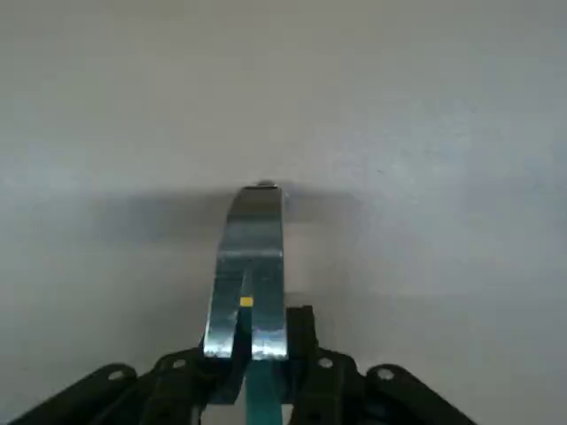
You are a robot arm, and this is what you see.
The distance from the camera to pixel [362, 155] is 0.19 meters.
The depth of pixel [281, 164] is 0.19 meters.
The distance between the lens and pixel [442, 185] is 0.19 meters.
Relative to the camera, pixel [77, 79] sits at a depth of 0.20 meters.
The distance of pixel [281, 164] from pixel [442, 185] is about 0.09 meters.
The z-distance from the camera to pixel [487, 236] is 0.19 meters.
